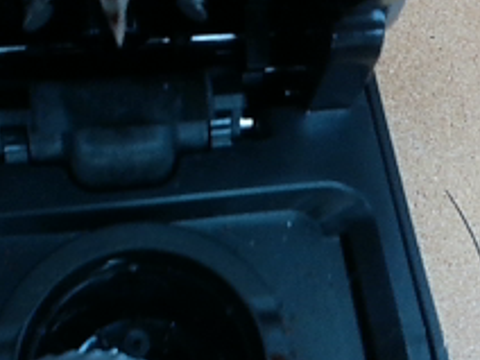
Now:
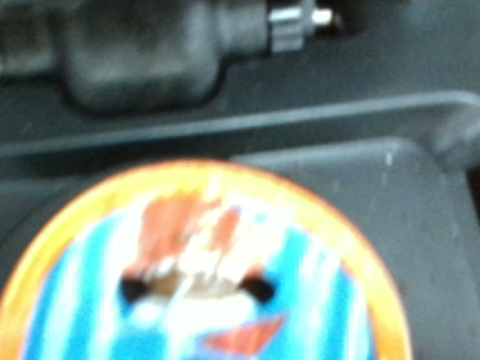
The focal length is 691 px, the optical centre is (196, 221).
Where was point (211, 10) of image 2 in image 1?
[170, 123]
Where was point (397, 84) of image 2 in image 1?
[293, 175]
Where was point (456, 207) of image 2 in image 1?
[333, 257]
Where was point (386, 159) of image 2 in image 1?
[286, 224]
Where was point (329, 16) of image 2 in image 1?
[251, 123]
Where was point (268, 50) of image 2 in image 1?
[209, 146]
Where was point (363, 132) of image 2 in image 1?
[271, 205]
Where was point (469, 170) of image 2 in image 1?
[341, 234]
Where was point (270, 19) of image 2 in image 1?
[210, 125]
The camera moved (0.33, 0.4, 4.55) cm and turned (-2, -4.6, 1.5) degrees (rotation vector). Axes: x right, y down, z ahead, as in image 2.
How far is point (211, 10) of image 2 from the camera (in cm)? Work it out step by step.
Same point in image 1: (170, 123)
Lens distortion: small
Corrected for the turn = (170, 123) rotated by (2, 4.6, -1.5) degrees = (223, 98)
Disparity in y = 98 - 10 = 88 px
Pixels from centre = 98 - 221 = -123 px
Depth = (focal length · move down - pixels from centre · move ahead) / disparity = (691 · 0.4 - (-123) · 4.55) / 88 = (276.4 - (-559.65)) / 88 = 836.05 / 88 = 9.5 cm
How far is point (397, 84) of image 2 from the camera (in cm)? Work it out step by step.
Same point in image 1: (293, 175)
Lens distortion: small
Corrected for the turn = (293, 175) rotated by (2, 4.6, -1.5) degrees = (349, 147)
Disparity in y = 147 - 84 = 63 px
Pixels from centre = 147 - 221 = -74 px
Depth = (focal length · move down - pixels from centre · move ahead) / disparity = (691 · 0.4 - (-74) · 4.55) / 63 = (276.4 - (-336.7)) / 63 = 613.1 / 63 = 9.7 cm
